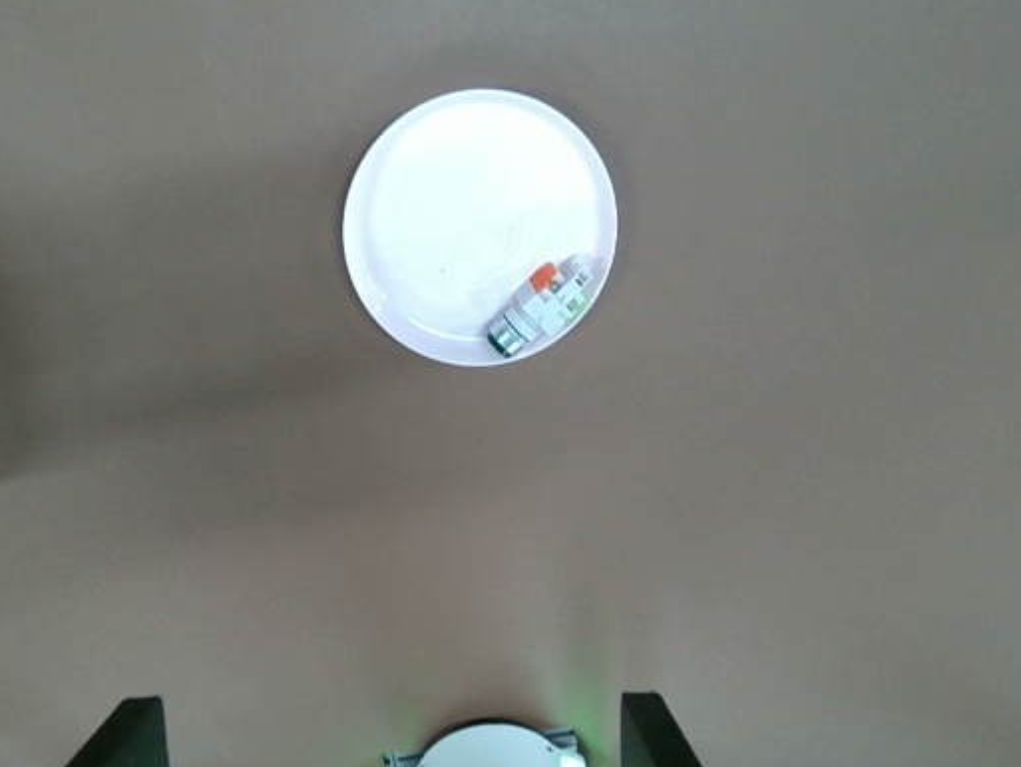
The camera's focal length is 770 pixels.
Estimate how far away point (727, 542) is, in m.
0.656
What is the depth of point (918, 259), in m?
0.555
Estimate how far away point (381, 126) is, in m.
0.502
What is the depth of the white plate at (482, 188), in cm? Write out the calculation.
True span ≈ 18.3 cm
Edges: (479, 90), (479, 365)
Span in pixels = 365 - 90 = 275 px
Depth = focal length × true span / span in pixels = 770 × 18.3 / 275 = 51.2 cm
